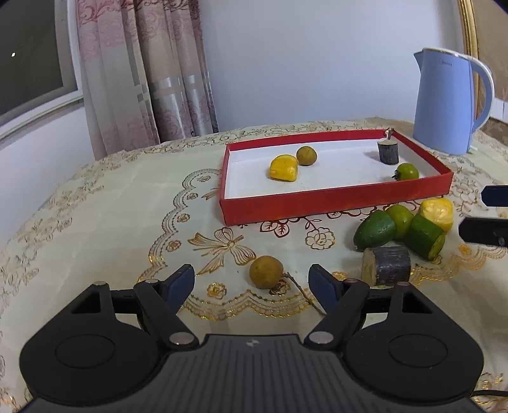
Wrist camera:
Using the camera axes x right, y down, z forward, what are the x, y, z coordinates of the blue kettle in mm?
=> 409, -185, 352
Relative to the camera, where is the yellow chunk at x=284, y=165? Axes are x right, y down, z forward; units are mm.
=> 45, -62, 318
